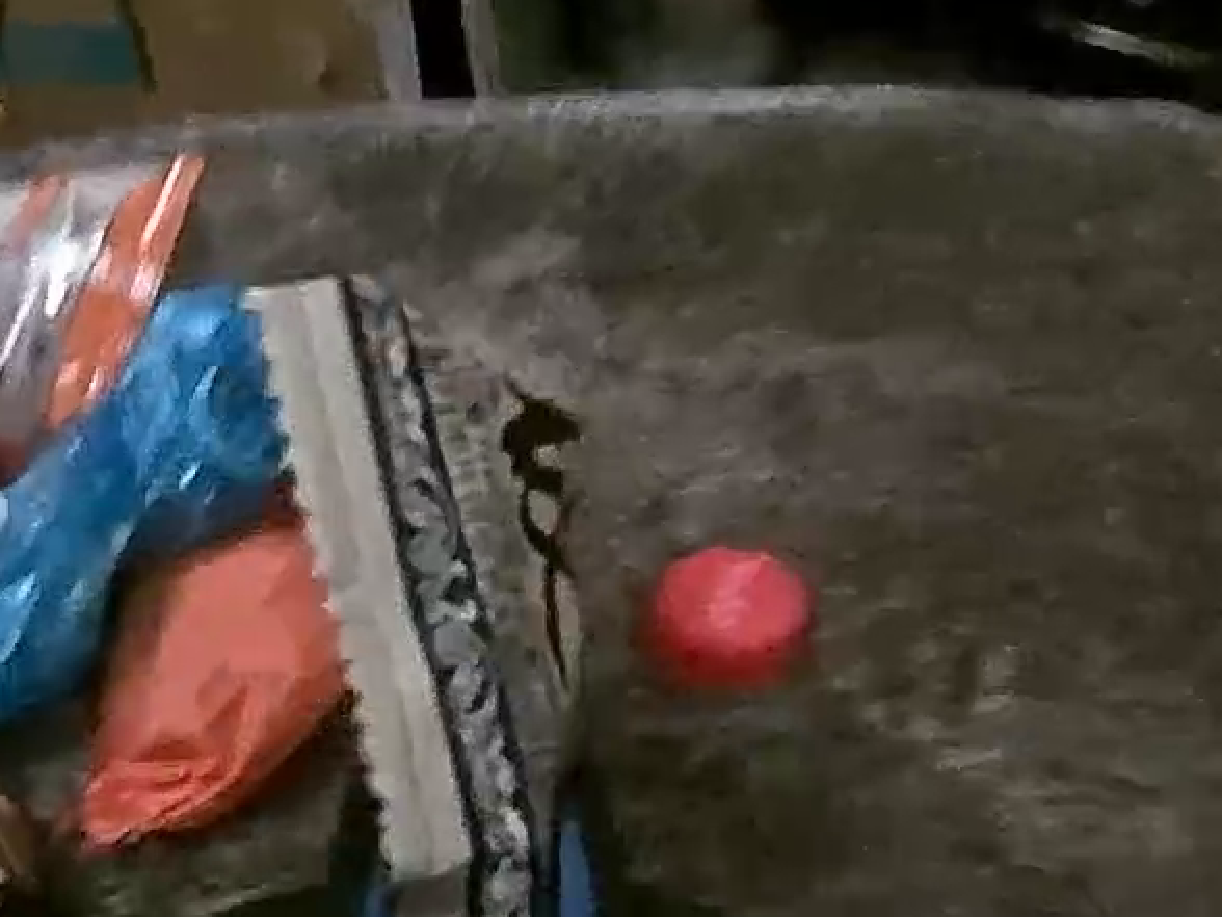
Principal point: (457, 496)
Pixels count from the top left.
Query: Estimate where the black-and-white printed packet is relative to the camera in 3D, returning x, y, z in centimetres with axes x forward, y right, z up.
Result: [11.4, -0.3, -1.2]
